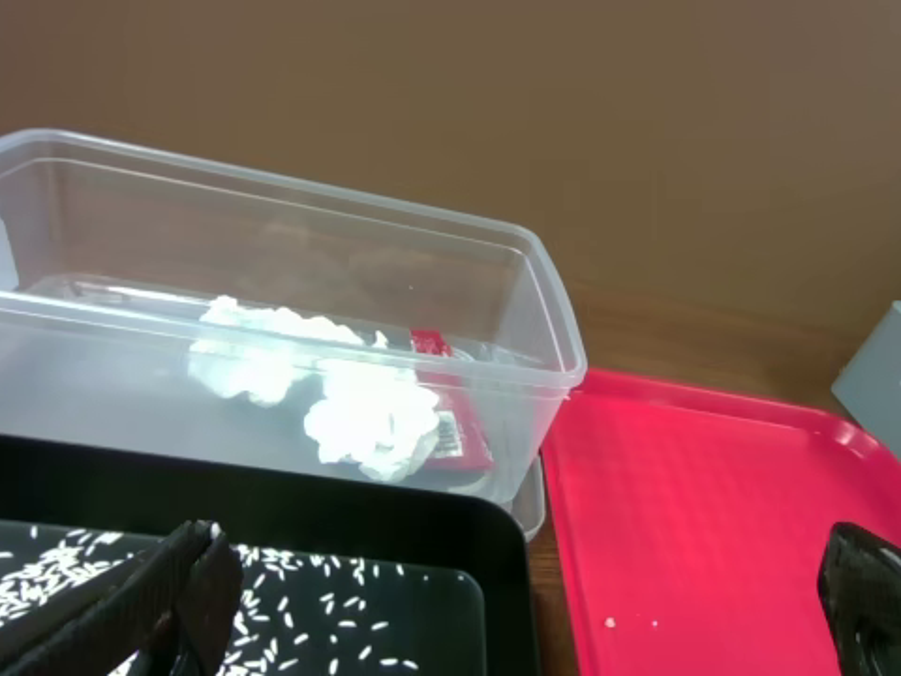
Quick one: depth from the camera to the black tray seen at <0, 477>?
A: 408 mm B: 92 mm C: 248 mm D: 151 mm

C

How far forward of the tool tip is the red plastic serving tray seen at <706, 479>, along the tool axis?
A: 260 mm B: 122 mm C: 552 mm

A

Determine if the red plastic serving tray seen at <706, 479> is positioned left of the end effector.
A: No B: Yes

A

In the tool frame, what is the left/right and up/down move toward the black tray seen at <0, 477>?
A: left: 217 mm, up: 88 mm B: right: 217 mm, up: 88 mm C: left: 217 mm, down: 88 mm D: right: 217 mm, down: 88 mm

C

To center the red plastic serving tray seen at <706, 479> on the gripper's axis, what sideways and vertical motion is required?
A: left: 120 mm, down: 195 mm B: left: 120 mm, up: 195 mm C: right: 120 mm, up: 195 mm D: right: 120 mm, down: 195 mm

D

